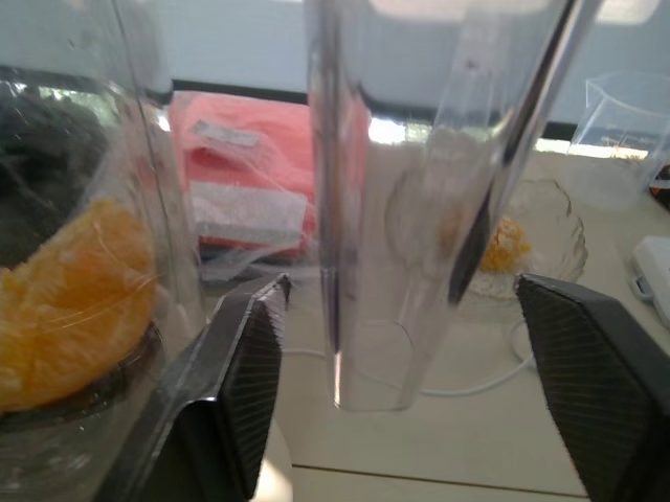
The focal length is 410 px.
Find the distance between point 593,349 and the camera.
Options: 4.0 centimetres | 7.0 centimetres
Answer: 7.0 centimetres
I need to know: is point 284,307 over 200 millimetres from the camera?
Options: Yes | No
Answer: No
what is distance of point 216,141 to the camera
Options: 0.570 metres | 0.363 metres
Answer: 0.363 metres
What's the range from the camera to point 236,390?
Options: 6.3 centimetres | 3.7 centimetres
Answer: 6.3 centimetres
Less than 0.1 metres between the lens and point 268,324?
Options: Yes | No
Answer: Yes
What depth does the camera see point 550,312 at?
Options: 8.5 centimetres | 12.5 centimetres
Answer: 8.5 centimetres
